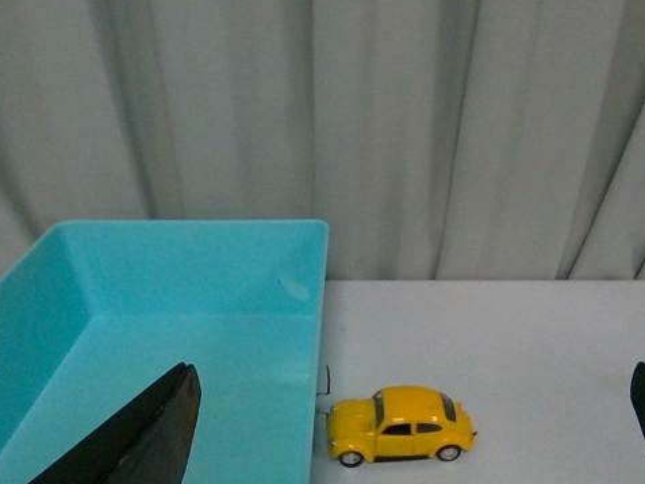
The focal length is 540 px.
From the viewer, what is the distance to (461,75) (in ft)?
1.505

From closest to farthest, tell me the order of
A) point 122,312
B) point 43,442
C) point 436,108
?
point 43,442
point 436,108
point 122,312

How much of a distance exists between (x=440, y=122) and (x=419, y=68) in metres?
0.054

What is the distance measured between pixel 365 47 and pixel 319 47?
0.121 feet

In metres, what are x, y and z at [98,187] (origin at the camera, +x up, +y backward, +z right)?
(0.050, -0.507, -0.204)

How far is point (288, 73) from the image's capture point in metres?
0.456

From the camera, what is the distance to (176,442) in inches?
3.57

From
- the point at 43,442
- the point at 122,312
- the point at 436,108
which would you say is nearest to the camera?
the point at 43,442

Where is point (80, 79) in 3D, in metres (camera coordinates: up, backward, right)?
(0.132, -0.451, -0.195)

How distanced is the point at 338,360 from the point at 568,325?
23.0cm

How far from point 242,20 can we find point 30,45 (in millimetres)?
171

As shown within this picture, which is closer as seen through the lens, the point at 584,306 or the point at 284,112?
the point at 284,112

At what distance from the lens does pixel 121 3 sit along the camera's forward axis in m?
0.439

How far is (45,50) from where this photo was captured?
442mm

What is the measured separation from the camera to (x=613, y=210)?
20.31 inches

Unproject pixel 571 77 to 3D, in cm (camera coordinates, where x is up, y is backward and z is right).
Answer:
(13.8, -44.0, 20.9)

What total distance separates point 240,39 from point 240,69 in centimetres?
2.4

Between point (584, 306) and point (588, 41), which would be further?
point (584, 306)

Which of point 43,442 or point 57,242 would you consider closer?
point 43,442

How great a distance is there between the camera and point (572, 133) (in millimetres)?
468

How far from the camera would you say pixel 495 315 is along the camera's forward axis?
524 millimetres

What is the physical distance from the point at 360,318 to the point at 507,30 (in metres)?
0.285

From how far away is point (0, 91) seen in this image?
0.481 meters
